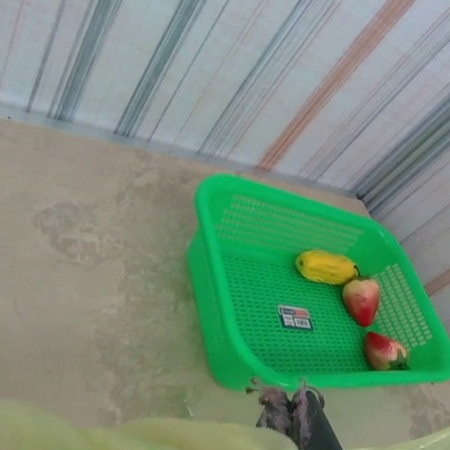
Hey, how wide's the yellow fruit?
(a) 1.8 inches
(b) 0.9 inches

(a)

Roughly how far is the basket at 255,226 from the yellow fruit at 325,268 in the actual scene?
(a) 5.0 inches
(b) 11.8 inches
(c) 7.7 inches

(a)

